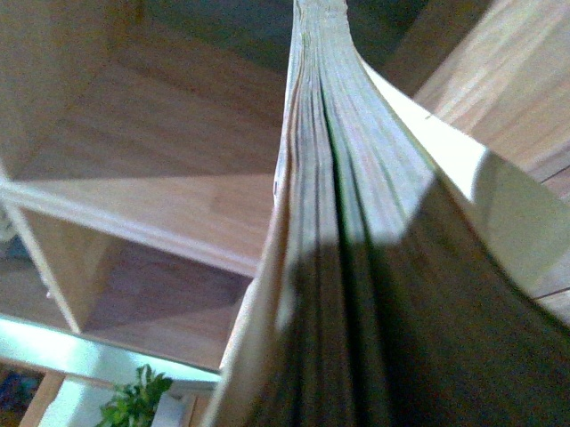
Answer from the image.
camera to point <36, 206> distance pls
32.9 cm.
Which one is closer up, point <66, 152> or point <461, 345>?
Point <461, 345>.
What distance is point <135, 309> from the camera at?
86.8 cm.
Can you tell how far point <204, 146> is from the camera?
39.8 cm.
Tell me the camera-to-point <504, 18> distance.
26.9 cm.
